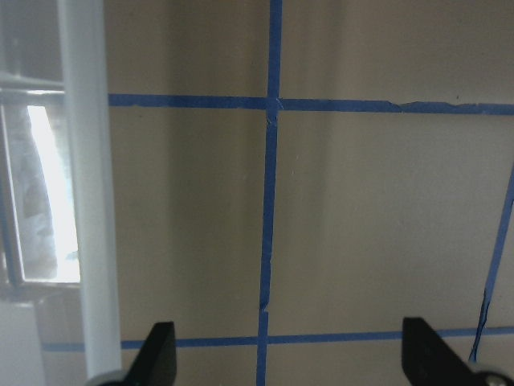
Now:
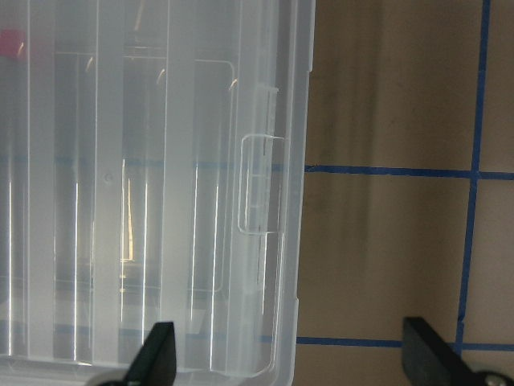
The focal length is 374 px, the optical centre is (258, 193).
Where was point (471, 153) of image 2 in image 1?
[267, 68]
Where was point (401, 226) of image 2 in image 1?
[165, 186]
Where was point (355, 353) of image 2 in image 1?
[121, 357]
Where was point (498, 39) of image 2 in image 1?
out of view
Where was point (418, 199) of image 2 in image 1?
[188, 144]
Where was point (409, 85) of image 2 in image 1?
out of view
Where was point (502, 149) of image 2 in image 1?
[315, 61]
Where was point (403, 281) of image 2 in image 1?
[177, 262]
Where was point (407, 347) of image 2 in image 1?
on the gripper
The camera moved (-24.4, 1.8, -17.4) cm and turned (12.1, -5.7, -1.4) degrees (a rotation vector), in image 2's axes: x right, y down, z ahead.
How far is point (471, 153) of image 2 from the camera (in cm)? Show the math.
Same point in image 1: (267, 68)
Lens distortion: small
With the camera's turn undone = (267, 68) rotated by (-12.1, 5.7, 1.4) degrees = (305, 151)
Disparity in x = 305 - 471 = -166 px
Pixels from centre = 305 - 258 = 47 px
Depth = (focal length · move right - pixels from centre · move ahead) / disparity = (374 · (-24.4) - 47 · (-17.4)) / (-166) = (-9125.6 - (-817.8)) / (-166) = -8307.8 / (-166) = 50.0 cm
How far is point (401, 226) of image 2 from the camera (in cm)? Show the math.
Same point in image 1: (165, 186)
Lens distortion: small
With the camera's turn undone = (165, 186) rotated by (-12.1, 5.7, 1.4) degrees = (202, 263)
Disparity in x = 202 - 401 = -199 px
Pixels from centre = 202 - 258 = -56 px
Depth = (focal length · move right - pixels from centre · move ahead) / disparity = (374 · (-24.4) - (-56) · (-17.4)) / (-199) = (-9125.6 - 974.4) / (-199) = -10100 / (-199) = 50.8 cm
